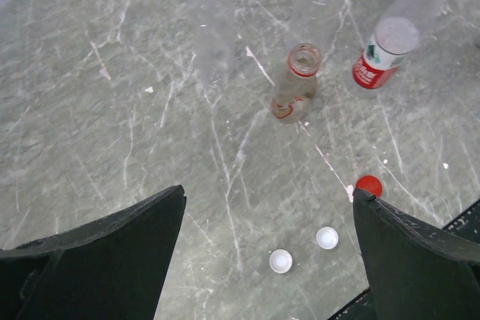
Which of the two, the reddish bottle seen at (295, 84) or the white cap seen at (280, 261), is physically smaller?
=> the white cap
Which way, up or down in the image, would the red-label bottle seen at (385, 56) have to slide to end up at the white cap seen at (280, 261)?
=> down
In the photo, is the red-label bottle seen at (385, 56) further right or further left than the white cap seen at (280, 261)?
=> right
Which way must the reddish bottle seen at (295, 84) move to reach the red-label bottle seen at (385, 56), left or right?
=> right
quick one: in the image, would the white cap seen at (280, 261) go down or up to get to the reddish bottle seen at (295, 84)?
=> up
